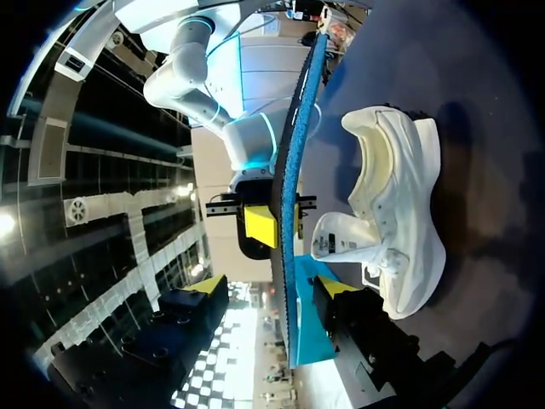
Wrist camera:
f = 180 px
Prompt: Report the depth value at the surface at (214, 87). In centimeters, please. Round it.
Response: Roughly 153 centimeters from the viewpoint.

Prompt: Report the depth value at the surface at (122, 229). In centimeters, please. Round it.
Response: Roughly 361 centimeters from the viewpoint.

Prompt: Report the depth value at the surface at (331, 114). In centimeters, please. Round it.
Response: Roughly 49 centimeters from the viewpoint.

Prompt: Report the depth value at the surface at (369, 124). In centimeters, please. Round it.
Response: Roughly 16 centimeters from the viewpoint.

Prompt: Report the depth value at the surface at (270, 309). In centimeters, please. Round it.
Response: Roughly 409 centimeters from the viewpoint.

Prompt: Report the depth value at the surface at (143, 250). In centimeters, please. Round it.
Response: Roughly 425 centimeters from the viewpoint.

